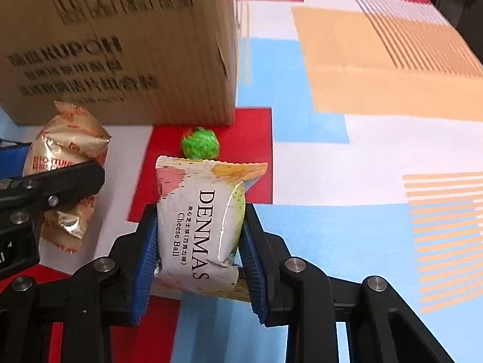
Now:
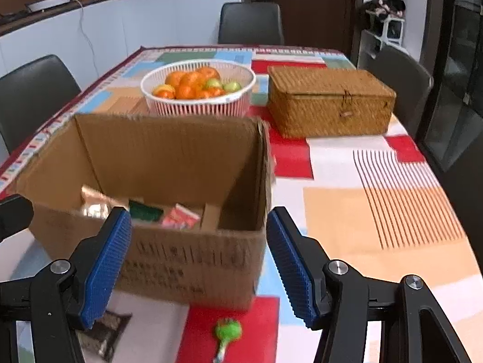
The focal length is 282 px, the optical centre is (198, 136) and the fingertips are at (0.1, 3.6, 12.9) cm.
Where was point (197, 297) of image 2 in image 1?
[154, 99]
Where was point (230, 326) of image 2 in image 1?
[199, 137]
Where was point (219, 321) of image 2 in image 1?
[187, 133]
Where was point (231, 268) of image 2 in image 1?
[175, 7]
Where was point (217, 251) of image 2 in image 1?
out of view
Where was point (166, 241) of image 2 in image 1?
out of view
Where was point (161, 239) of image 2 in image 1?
out of view
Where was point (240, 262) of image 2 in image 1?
out of view
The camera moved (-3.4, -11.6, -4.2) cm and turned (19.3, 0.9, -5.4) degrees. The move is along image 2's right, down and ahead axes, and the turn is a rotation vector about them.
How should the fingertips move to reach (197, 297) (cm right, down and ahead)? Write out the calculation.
Same point in image 1: (154, 99)
Lens distortion: too large to triangulate
Estimated depth: about 23.9 cm
Right of the camera: about -0.2 cm
Down from the camera: about 15.5 cm
From the fingertips = (right, down, depth) - fingertips = (-0.2, 15.5, 23.9) - (0.1, 3.6, 12.9) = (-0.3, 11.9, 11.0) cm
Would closing now pinch that exact spot? no
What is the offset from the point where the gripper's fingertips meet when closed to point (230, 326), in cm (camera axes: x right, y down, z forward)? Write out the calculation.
Same point in image 1: (199, 137)
Lens distortion: too large to triangulate
Estimated depth: about 21.8 cm
Right of the camera: about 3.0 cm
Down from the camera: about 17.8 cm
From the fingertips = (right, down, depth) - fingertips = (3.0, 17.8, 21.8) - (0.1, 3.6, 12.9) = (2.9, 14.2, 8.9) cm
Would closing now pinch that exact spot? no
